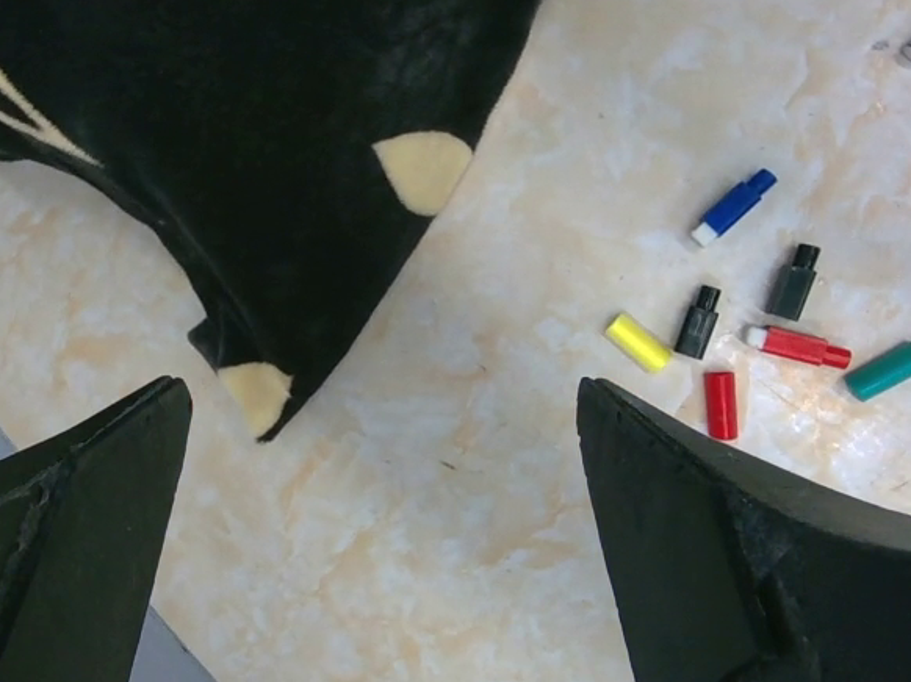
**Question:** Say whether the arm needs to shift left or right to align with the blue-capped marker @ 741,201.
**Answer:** Right.

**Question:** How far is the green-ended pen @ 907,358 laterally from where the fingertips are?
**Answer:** 21.9 centimeters right.

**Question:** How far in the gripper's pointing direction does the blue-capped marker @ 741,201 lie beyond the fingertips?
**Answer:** About 14.6 centimeters.

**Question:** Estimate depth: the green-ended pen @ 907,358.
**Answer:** About 27.8 centimeters.

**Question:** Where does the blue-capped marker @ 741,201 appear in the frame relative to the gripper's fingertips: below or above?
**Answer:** Above.

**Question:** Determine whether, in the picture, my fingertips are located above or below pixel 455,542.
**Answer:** Above.

